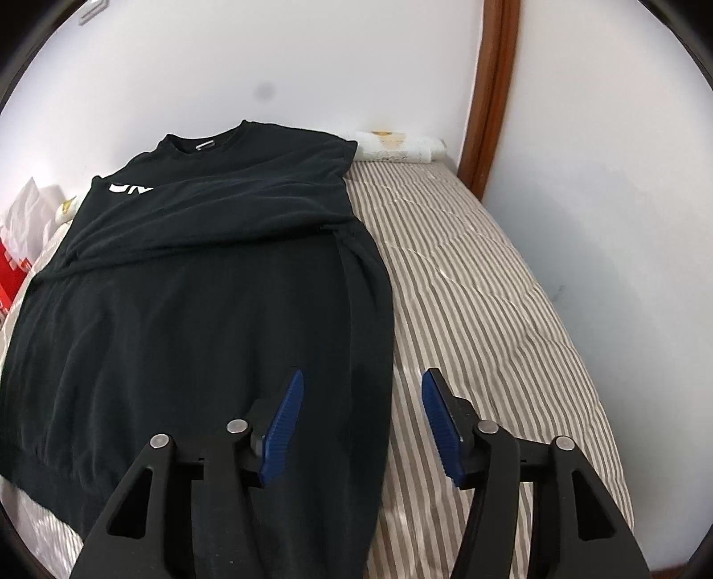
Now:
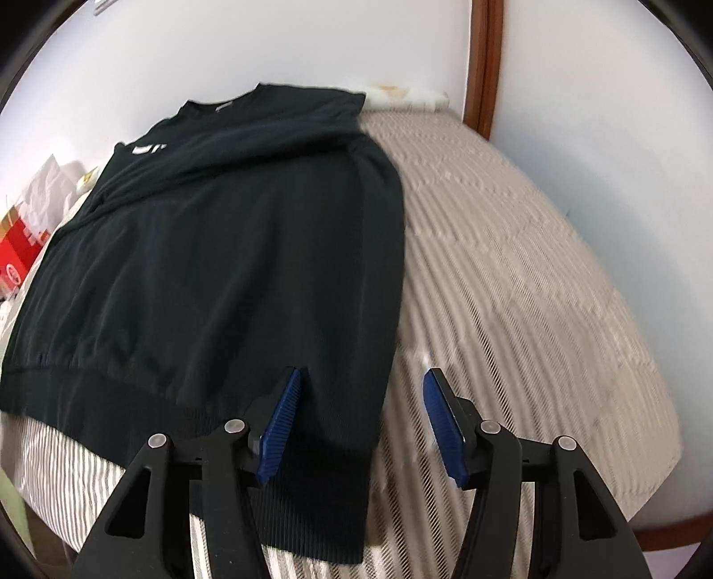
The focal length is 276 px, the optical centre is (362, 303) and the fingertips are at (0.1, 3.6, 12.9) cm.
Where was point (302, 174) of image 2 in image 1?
[286, 263]
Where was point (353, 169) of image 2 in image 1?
[340, 266]
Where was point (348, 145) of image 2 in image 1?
[335, 233]
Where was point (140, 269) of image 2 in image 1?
[121, 382]
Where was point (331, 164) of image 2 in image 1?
[317, 252]
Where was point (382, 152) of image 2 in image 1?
[370, 237]
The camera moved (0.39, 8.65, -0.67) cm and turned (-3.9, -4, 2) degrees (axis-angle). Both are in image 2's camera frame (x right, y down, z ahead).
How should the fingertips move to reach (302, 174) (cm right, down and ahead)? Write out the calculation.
Same point in image 1: (286, 263)
Lens distortion: too large to triangulate
Estimated depth ≈ 24.8 cm
Right of the camera ≈ -6.0 cm
Down from the camera ≈ -12.8 cm
From the fingertips = (right, down, depth) - fingertips = (-6.0, -12.8, 24.8) - (0.1, 3.6, 12.9) = (-6.1, -16.4, 11.9) cm
If I closed now, would that point be between the fingertips? no
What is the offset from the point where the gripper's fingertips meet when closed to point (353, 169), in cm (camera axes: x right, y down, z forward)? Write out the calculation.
Same point in image 1: (340, 266)
Lens distortion: too large to triangulate
Estimated depth ≈ 24.9 cm
Right of the camera ≈ -0.9 cm
Down from the camera ≈ -13.2 cm
From the fingertips = (right, down, depth) - fingertips = (-0.9, -13.2, 24.9) - (0.1, 3.6, 12.9) = (-1.0, -16.8, 12.0) cm
If I closed now, would that point be between the fingertips? no
